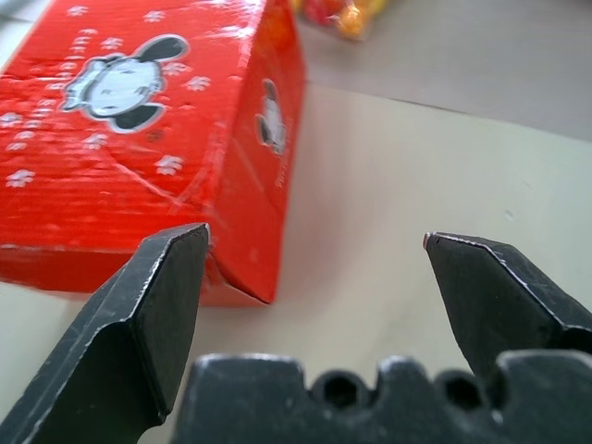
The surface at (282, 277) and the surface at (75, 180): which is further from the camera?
surface at (282, 277)

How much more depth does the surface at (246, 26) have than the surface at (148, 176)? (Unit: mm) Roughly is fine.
35

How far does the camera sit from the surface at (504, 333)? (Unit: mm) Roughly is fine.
70

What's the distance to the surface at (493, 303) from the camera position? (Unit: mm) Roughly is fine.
73

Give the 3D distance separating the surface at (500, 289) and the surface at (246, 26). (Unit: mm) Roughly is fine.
163

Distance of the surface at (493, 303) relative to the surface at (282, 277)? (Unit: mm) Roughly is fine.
117

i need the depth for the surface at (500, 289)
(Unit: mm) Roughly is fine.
70

